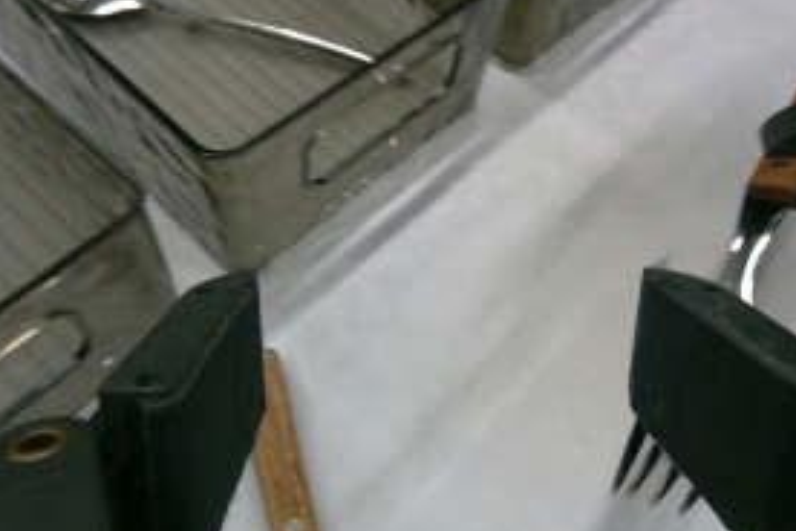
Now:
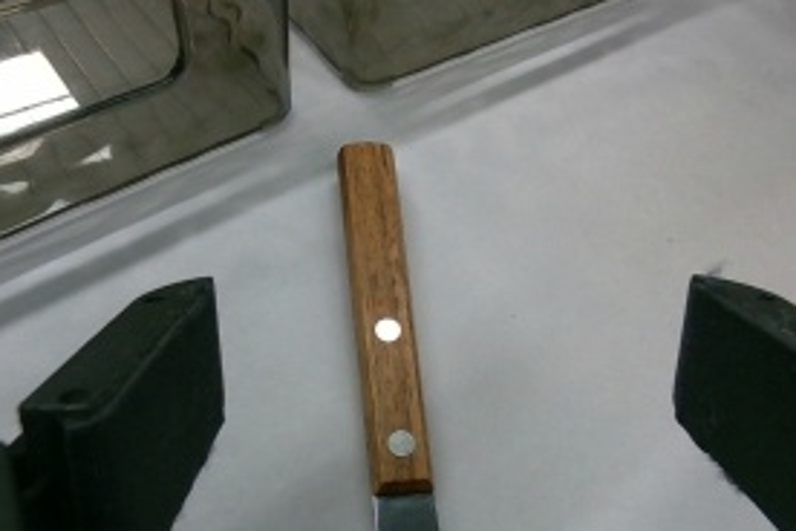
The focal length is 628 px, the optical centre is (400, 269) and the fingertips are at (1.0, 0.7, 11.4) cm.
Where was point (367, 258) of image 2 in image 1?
[269, 466]
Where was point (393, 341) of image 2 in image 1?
out of view
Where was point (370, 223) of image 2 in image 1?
[267, 432]
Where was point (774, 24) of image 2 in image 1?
[590, 121]
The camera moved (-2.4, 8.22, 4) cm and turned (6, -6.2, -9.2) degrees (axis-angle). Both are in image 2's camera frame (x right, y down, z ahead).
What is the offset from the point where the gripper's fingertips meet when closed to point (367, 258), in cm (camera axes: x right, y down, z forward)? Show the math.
Same point in image 1: (269, 466)
Lens distortion: small
With the camera's turn undone = (269, 466) rotated by (-6, 6.2, 9.2) degrees = (299, 517)
Shift in y = 517 - 258 = 259 px
Pixels from centre = 517 - 269 = 248 px
Depth = (focal length × move down - pixels from centre × move ahead) / shift = (628 × 8.22 - 248 × 4) / 259 = (5162.16 - 992) / 259 = 4170.16 / 259 = 16.1 cm
Right of the camera = (x - centre x) × depth / focal length = (367 - 400) × 16.1 / 628 = -0.8 cm
Down from the camera = (y - centre y) × depth / focal length = (258 - 269) × 16.1 / 628 = -0.3 cm
Offset = (right, down, depth) - fingertips = (-0.8, -0.3, 16.1) - (1.0, 0.7, 11.4) = (-1.8, -1.0, 4.7) cm
Between the fingers? no
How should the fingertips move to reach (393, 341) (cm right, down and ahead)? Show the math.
Same point in image 1: out of view, so can't triangulate
Depth by eye ≈ 14.9 cm
Right of the camera = (x - centre x) × depth / focal length = (393 - 400) × 14.9 / 628 = -0.2 cm
Down from the camera = (y - centre y) × depth / focal length = (341 - 269) × 14.9 / 628 = 1.7 cm
Offset = (right, down, depth) - fingertips = (-0.2, 1.7, 14.9) - (1.0, 0.7, 11.4) = (-1.2, 1.0, 3.5) cm
Between the fingers? no
